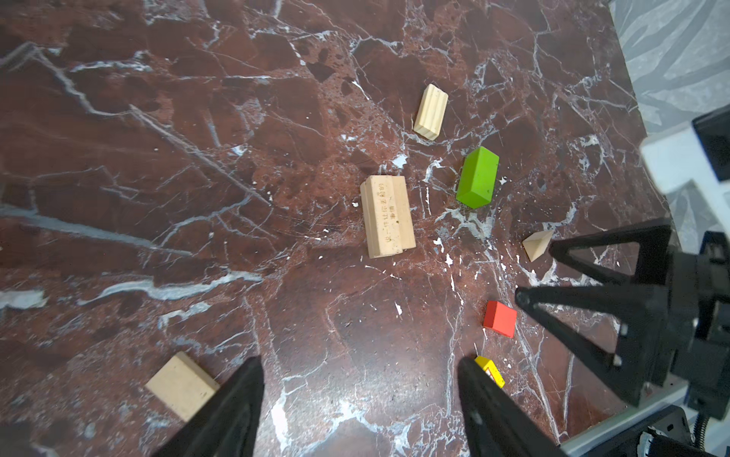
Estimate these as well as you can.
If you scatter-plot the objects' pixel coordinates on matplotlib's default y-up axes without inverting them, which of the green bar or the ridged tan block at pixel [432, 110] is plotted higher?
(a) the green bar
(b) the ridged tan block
a

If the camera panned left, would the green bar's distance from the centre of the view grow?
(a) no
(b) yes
b

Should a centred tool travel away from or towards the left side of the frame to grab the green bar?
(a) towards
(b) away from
b

